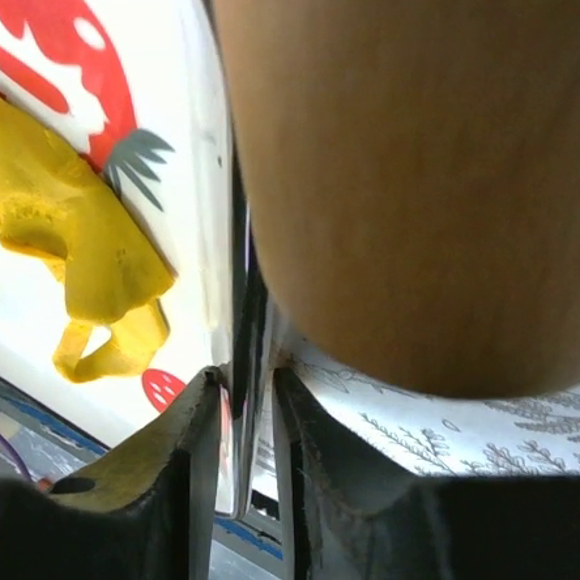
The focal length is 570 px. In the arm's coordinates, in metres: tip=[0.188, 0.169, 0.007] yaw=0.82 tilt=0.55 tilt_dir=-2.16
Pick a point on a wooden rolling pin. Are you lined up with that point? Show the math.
Wooden rolling pin: pixel (465, 274)
Going straight down, the gripper lands at: (246, 376)
Offset right in the picture: about 0.039 m
Offset up in the picture: about 0.093 m
Picture right, in the arm's axes = (cos(yaw), sin(yaw)) = (cos(0.82), sin(0.82)) = (0.682, 0.731)
Picture up, in the arm's axes = (-sin(yaw), cos(yaw)) = (-0.731, 0.682)
Move = offset right * picture right + offset up * picture up = 0.039 * (0.682, 0.731) + 0.093 * (-0.731, 0.682) = (-0.041, 0.092) m
New position = tip + move = (0.188, 0.169) + (-0.041, 0.092) = (0.147, 0.261) m
Distance to move = sqrt((-0.041)^2 + 0.092^2) = 0.101 m
Lined up (within 0.02 m)? 0.101 >= 0.02, so no
